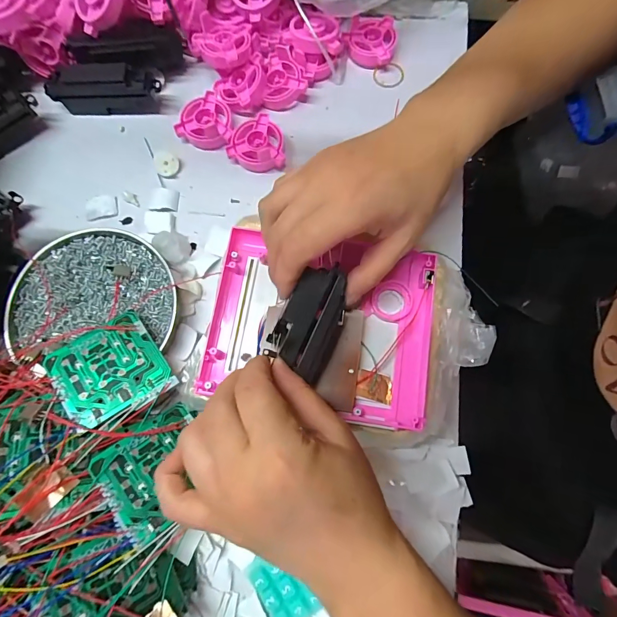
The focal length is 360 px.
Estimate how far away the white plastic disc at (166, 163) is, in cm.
34.2
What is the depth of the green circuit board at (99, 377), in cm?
26.9
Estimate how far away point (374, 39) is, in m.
0.355
